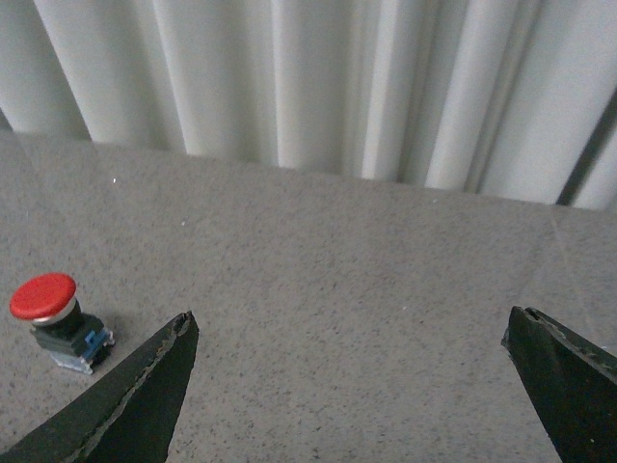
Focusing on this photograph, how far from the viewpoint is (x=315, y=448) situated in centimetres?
25.3

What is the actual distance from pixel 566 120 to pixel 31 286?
0.512m

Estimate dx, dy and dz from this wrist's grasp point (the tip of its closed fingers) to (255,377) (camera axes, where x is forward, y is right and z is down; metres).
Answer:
(0.191, -0.048, 0.085)

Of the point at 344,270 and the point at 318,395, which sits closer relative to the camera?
the point at 318,395

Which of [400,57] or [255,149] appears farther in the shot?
[255,149]

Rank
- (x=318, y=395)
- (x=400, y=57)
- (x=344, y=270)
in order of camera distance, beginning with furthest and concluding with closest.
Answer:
(x=400, y=57)
(x=344, y=270)
(x=318, y=395)

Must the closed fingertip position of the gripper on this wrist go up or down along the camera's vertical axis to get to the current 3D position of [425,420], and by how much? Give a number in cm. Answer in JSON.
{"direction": "down", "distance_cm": 10.7}

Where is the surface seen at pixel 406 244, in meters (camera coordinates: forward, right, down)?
(0.409, 0.104, 0.009)

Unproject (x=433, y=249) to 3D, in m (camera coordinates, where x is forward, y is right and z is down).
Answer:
(0.404, 0.131, 0.014)

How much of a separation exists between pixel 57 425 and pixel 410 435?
24.9 cm

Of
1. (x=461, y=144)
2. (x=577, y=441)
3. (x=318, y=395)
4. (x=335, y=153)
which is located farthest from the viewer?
(x=335, y=153)

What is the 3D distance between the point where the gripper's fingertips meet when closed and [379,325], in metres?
0.240

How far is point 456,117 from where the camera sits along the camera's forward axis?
437 millimetres

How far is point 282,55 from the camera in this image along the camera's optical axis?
0.434 meters

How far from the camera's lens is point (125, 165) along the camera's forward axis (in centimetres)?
53.4

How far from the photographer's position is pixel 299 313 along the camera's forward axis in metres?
0.339

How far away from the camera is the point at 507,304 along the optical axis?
0.347 metres

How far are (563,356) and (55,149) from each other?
66.9cm

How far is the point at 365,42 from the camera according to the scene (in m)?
0.441

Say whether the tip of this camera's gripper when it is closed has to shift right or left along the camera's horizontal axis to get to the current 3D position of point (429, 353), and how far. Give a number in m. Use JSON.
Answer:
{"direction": "right", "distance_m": 0.089}

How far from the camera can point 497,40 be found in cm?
38.2

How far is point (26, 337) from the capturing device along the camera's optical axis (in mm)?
318

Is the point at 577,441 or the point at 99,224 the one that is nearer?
the point at 577,441

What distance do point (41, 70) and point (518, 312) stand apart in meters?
0.673

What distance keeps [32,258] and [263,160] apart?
318 millimetres

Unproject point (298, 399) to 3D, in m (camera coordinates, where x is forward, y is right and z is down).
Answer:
(0.279, -0.008, 0.119)

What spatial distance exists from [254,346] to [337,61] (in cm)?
34.7
